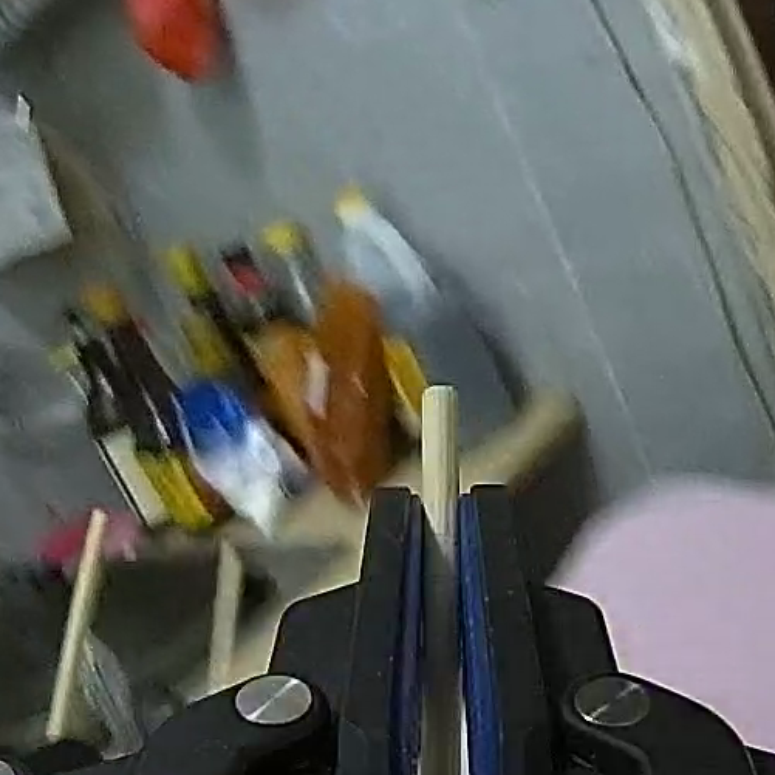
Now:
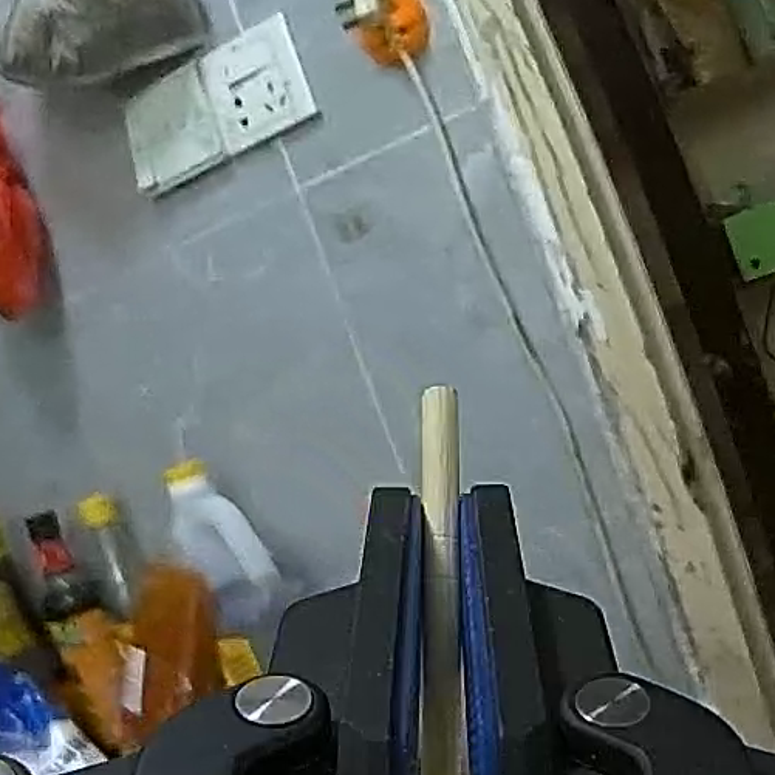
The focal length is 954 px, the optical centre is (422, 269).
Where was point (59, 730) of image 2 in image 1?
[256, 431]
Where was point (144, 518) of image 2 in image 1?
[321, 241]
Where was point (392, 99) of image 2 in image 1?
out of view
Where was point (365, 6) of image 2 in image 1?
out of view
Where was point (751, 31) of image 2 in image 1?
out of view
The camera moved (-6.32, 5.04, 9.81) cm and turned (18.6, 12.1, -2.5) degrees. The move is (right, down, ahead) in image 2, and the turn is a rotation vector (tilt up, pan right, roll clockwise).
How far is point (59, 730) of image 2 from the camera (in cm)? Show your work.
In image 1: (256, 431)
Lens distortion: too large to triangulate
Estimated depth ≈ 68.3 cm
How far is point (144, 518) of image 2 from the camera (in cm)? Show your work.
In image 1: (321, 241)
Lens distortion: too large to triangulate
Estimated depth ≈ 80.2 cm
